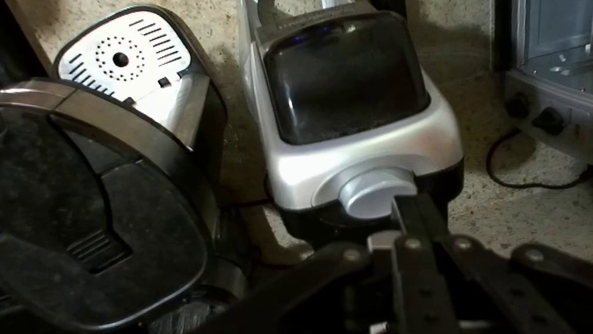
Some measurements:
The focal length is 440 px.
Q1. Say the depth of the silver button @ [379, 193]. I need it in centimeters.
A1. 21.6 cm.

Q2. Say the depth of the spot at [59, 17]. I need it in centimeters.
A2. 55.6 cm.

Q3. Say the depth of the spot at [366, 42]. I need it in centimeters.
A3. 22.2 cm.

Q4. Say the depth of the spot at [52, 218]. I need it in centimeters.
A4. 32.1 cm.

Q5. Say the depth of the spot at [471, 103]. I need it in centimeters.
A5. 66.8 cm.

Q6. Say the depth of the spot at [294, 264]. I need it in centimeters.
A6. 77.2 cm.

